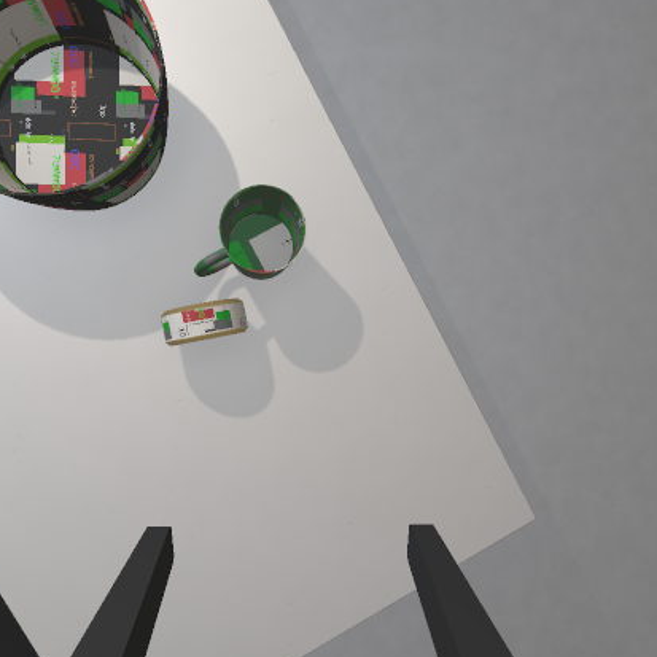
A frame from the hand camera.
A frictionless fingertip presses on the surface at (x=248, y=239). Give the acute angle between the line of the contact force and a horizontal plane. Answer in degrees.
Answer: 90
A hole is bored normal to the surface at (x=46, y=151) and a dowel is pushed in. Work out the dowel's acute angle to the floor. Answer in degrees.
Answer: 90
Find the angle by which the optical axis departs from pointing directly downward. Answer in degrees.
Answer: 9
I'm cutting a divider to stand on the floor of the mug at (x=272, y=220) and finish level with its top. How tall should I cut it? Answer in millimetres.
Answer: 97
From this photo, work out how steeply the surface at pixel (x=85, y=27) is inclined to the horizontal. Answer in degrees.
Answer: 79
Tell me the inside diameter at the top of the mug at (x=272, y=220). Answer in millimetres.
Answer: 78
